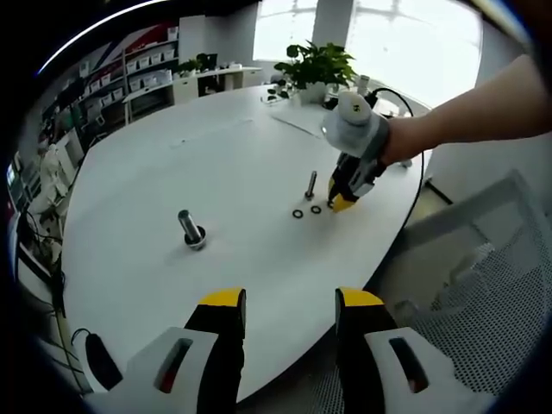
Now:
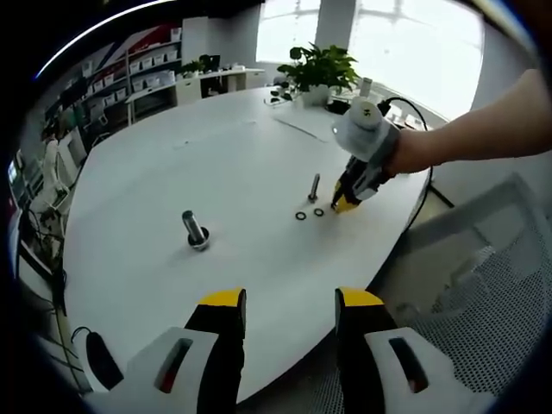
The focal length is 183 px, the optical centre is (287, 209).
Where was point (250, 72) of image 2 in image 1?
[247, 70]
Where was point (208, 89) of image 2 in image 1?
[205, 87]
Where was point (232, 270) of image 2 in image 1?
[229, 269]
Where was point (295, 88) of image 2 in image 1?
[292, 86]
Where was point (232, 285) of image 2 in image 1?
[231, 284]
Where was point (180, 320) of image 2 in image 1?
[180, 320]
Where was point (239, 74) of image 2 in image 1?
[236, 73]
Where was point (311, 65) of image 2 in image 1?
[308, 63]
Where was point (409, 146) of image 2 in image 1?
[406, 142]
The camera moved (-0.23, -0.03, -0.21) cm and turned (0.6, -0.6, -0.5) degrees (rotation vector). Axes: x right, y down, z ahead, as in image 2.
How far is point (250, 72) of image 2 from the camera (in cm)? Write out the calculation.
Match in image 1: (247, 70)
Lens distortion: too large to triangulate
Estimated depth ≈ 248.3 cm
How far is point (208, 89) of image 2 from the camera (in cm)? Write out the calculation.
Match in image 1: (205, 87)
Lens distortion: too large to triangulate
Estimated depth ≈ 310.4 cm
